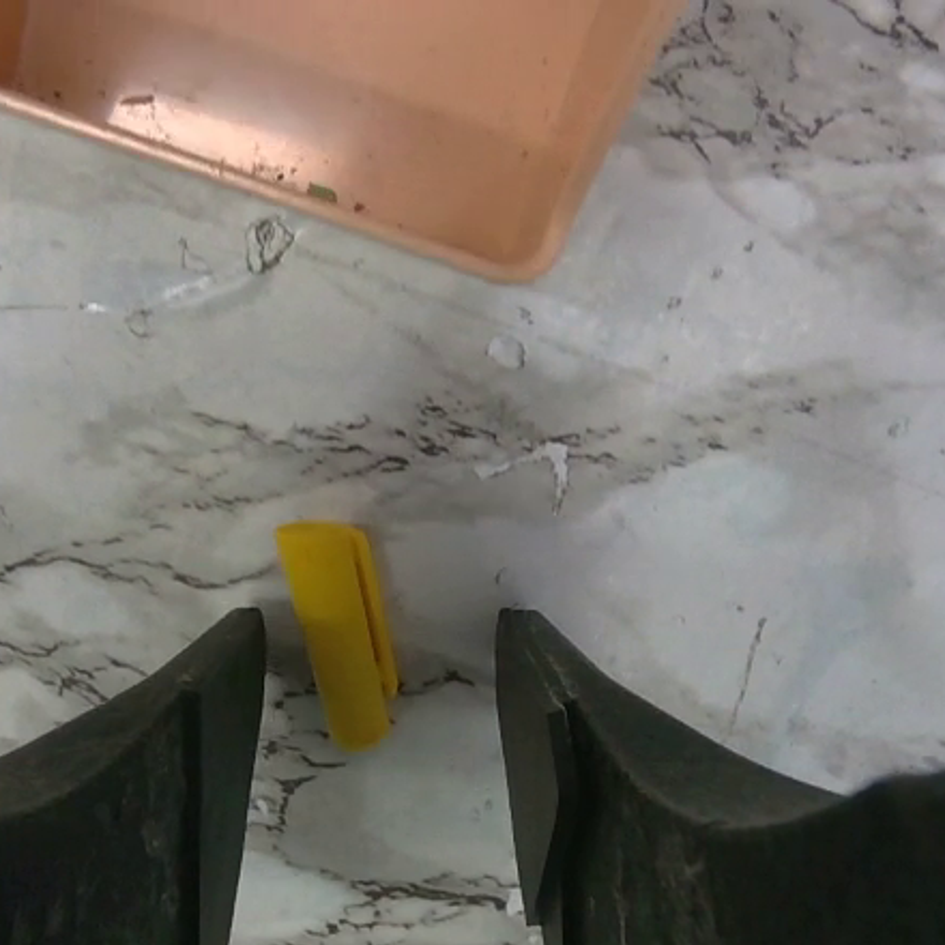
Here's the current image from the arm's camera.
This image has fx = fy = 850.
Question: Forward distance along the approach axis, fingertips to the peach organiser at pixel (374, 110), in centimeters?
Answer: 4.5 centimeters

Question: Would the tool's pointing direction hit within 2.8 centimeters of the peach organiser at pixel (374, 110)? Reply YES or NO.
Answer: NO

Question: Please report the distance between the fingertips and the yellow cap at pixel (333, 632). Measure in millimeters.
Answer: 8 millimeters

